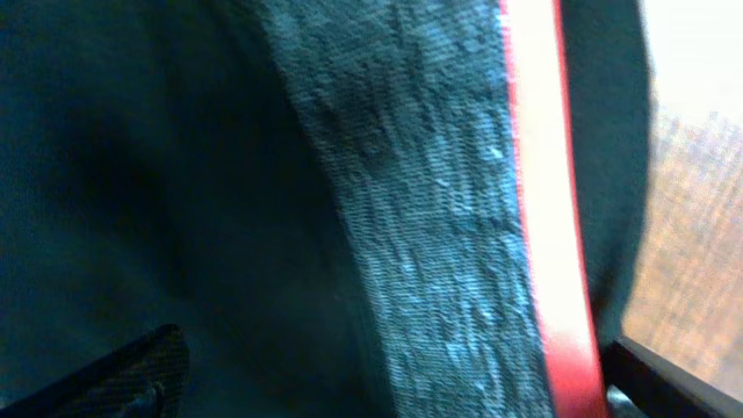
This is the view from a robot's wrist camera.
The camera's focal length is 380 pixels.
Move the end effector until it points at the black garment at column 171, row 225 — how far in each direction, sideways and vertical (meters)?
left 0.055; up 0.023

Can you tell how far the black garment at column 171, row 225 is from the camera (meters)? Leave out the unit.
0.104

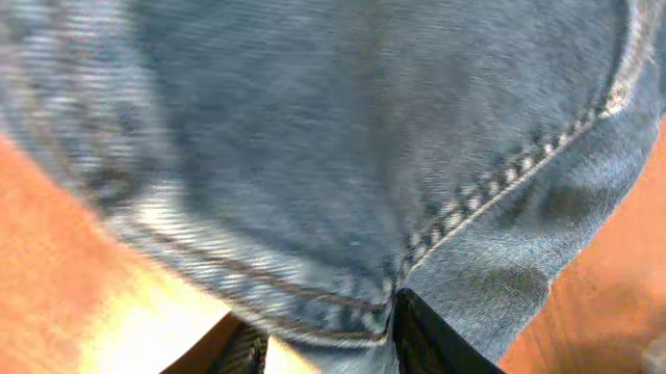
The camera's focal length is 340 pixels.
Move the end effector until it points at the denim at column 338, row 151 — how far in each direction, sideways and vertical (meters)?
right 0.003; up 0.029

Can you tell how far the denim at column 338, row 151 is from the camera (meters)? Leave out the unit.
0.126

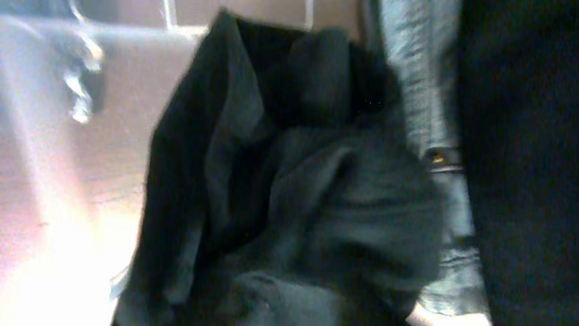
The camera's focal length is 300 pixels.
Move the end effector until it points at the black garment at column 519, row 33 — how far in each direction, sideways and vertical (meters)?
right 0.074; up 0.069

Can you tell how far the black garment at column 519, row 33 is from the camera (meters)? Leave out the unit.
0.092

